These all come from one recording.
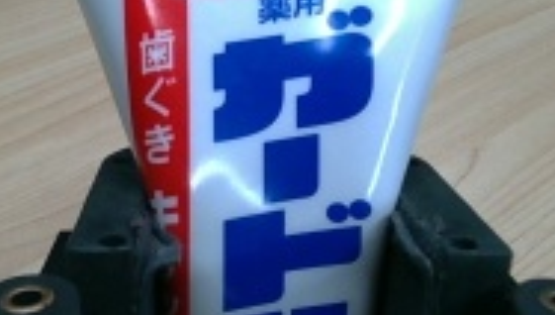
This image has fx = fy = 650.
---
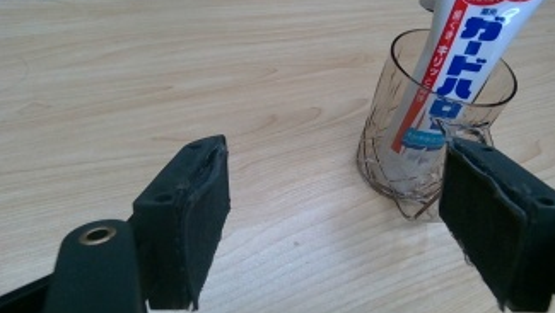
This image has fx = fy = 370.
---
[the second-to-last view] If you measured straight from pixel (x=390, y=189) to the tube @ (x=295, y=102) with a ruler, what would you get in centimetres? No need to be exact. The segment joining pixel (x=390, y=189) and the tube @ (x=295, y=102) has a length of 2 cm.
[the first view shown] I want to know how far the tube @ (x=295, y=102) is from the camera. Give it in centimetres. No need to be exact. Relative to the camera, the tube @ (x=295, y=102) sits at a depth of 8 cm.
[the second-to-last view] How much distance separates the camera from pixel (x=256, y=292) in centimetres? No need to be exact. Relative to the camera, pixel (x=256, y=292) sits at a depth of 8 cm.
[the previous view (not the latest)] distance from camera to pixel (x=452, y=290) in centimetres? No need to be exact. In camera coordinates, pixel (x=452, y=290) has a depth of 8 cm.
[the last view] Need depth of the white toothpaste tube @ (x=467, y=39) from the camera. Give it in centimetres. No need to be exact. The distance from the camera to the white toothpaste tube @ (x=467, y=39) is 20 cm.
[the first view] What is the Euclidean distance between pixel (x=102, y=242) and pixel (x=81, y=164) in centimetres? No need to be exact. The actual distance between pixel (x=102, y=242) and pixel (x=81, y=164) is close to 21 cm.
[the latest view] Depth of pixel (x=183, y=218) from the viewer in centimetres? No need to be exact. The estimated depth of pixel (x=183, y=218) from the camera is 7 cm.
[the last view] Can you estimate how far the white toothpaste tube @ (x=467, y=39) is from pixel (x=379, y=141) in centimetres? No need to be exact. The actual distance between pixel (x=379, y=141) and the white toothpaste tube @ (x=467, y=39) is close to 8 cm.
